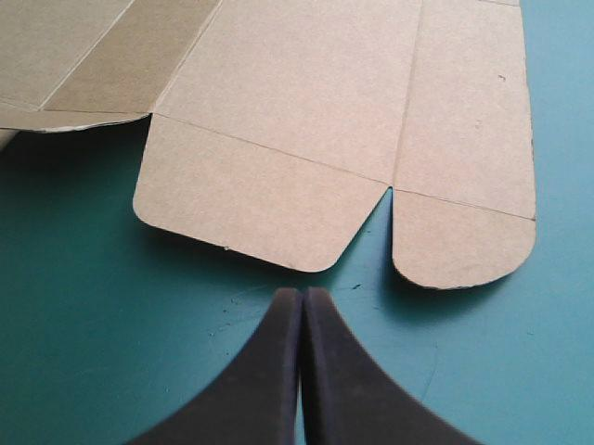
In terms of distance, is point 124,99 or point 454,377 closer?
point 454,377

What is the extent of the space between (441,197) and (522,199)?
0.056 metres

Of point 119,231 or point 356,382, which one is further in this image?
point 119,231

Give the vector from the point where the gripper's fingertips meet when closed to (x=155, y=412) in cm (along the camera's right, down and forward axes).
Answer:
(-7.3, 7.5, 11.2)

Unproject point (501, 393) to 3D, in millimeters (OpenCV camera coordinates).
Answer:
(109, 102, 245)

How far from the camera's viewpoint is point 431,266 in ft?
0.920

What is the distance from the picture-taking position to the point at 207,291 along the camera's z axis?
273 mm

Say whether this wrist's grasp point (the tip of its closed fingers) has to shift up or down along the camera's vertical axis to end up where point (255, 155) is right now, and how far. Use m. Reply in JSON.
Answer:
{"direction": "up", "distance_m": 0.065}

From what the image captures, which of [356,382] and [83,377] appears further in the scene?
[83,377]

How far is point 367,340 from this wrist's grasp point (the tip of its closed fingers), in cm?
14.9

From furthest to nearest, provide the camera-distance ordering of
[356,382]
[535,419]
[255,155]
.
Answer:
[255,155], [535,419], [356,382]

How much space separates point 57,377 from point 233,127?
193 mm

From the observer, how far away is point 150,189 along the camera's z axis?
0.976ft

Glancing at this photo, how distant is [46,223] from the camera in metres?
0.298

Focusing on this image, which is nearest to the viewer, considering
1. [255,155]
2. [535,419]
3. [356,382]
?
[356,382]

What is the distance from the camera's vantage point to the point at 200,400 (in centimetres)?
7.0

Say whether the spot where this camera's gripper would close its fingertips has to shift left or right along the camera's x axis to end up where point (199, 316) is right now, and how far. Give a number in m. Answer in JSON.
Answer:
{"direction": "left", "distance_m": 0.057}

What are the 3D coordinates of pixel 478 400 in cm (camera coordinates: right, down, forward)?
(9.5, 10.4, 24.2)

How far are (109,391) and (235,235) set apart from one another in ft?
0.353

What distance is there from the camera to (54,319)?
26.1cm

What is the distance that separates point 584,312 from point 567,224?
6.3 cm

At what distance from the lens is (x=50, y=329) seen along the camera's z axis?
25.8cm

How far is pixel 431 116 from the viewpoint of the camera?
1.183 feet

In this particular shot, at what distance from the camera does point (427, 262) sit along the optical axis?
0.283 metres

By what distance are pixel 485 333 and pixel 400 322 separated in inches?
1.90

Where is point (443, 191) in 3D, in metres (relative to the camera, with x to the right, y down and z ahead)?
(0.102, -0.007, 0.318)

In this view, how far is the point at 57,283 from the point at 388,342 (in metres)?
0.196
